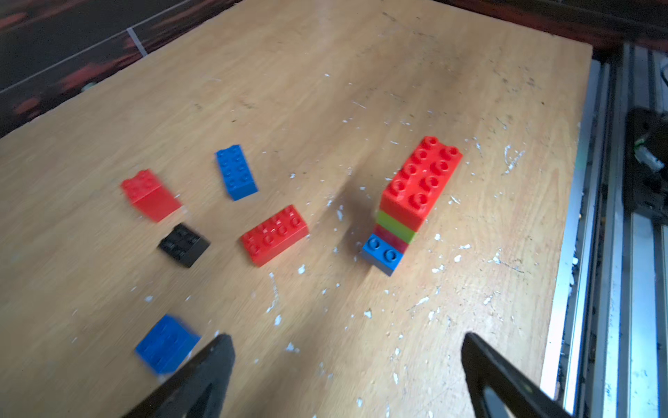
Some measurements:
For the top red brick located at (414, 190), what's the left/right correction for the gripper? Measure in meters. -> right: 0.048
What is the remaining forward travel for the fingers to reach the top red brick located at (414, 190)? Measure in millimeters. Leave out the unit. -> 81
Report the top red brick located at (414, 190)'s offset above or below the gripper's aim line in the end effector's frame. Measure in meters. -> up: 0.029
